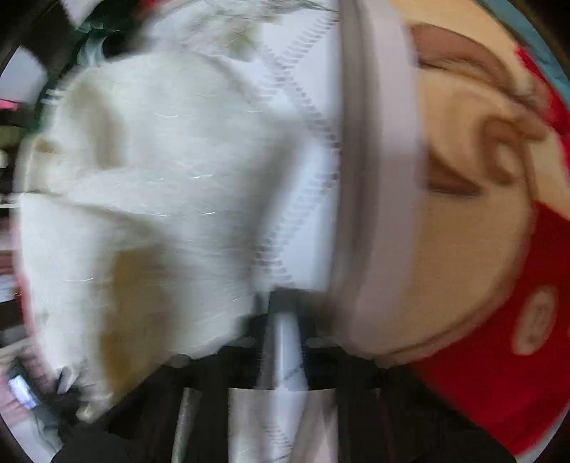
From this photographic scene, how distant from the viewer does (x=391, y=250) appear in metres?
0.099

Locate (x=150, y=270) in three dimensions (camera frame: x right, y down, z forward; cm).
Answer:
(-7.3, 1.6, 10.7)

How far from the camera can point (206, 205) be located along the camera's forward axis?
102mm

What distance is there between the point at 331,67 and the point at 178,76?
8.5 centimetres

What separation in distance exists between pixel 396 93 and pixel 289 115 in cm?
5.8

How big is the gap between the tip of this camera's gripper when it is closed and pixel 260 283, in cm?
2.8

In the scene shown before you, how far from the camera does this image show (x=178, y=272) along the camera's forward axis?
10.8cm

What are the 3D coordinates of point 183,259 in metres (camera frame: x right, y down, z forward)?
(-0.052, 0.009, 0.107)

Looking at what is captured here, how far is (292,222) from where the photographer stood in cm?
10.3

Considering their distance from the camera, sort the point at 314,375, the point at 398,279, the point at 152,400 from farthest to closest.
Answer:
the point at 398,279, the point at 314,375, the point at 152,400

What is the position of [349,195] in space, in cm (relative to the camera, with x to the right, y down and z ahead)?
(3.1, -2.1, 9.7)

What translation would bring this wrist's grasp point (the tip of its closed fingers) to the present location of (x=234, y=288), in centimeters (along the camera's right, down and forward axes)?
(-2.6, -1.3, -1.9)

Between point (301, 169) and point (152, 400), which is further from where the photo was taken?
point (301, 169)

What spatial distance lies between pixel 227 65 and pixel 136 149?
68 mm

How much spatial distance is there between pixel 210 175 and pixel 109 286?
0.094 m

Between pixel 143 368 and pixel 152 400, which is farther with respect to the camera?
pixel 143 368

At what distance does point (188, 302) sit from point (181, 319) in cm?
1.2

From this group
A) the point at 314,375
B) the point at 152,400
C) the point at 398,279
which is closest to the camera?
the point at 152,400

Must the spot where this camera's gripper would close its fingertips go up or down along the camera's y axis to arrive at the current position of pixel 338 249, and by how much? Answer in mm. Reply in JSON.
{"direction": "up", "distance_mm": 33}

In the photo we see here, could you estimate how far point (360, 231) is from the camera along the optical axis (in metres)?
0.099

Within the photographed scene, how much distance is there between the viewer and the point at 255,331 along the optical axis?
8.8 cm

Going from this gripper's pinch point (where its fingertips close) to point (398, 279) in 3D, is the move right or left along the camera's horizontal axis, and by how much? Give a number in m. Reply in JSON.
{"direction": "right", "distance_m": 0.058}

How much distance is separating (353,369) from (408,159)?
0.309 ft

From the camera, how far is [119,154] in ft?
0.318

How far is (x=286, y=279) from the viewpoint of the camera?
4.26 inches

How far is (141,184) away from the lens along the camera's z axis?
9.9 centimetres

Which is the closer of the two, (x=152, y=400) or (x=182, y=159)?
(x=152, y=400)
